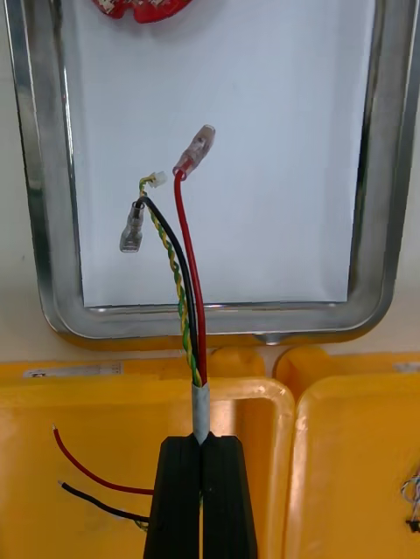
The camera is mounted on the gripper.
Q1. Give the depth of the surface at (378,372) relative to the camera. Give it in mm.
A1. 239 mm or so.

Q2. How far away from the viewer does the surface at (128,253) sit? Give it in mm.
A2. It's 263 mm away.

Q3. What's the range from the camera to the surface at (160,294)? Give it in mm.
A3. Estimated at 273 mm.

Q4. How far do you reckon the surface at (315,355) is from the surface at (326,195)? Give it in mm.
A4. Roughly 132 mm.

